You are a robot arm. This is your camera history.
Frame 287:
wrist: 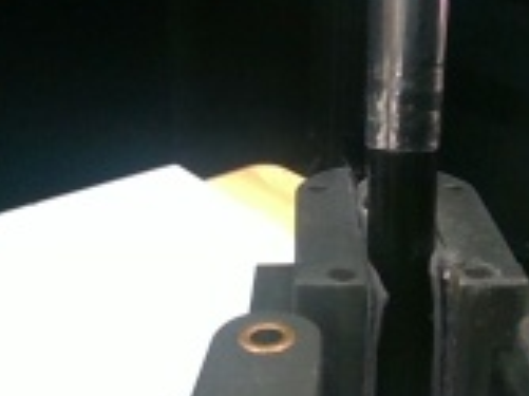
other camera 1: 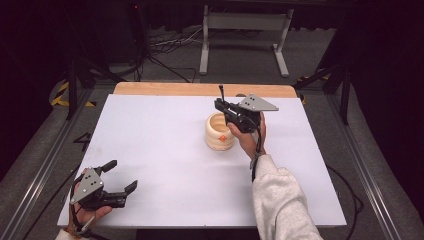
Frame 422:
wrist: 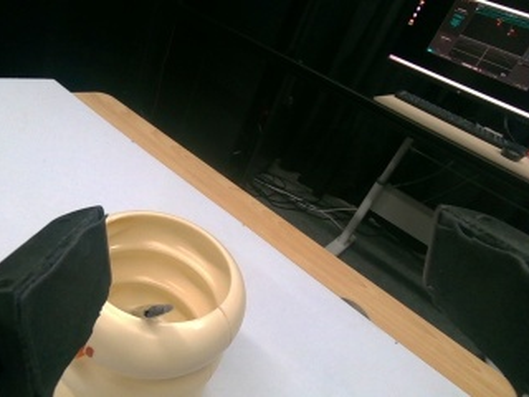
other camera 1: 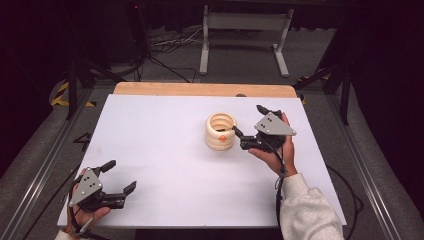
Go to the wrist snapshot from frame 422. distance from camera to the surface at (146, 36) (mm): 1359
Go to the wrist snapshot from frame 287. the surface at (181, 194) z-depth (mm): 560
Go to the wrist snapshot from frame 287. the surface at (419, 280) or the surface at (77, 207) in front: surface at (419, 280)
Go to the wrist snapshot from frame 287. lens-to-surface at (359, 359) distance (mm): 77
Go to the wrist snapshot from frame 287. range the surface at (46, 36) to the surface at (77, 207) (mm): 427
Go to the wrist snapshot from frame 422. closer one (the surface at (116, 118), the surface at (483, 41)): surface at (116, 118)
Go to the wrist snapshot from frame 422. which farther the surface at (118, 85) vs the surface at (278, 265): surface at (118, 85)
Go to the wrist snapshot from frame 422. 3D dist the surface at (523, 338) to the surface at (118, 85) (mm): 1558
